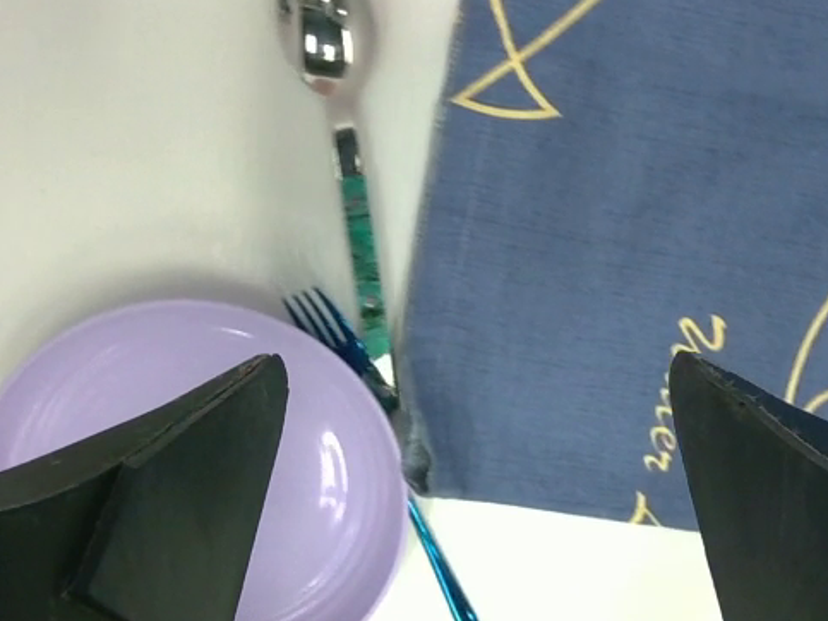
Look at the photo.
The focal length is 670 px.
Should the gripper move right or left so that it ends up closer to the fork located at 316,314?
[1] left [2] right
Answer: 1
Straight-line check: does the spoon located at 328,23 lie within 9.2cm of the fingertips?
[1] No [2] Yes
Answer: 1
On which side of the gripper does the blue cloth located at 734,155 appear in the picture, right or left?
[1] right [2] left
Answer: 1
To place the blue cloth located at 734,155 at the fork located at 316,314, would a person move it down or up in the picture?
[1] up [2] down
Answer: 2
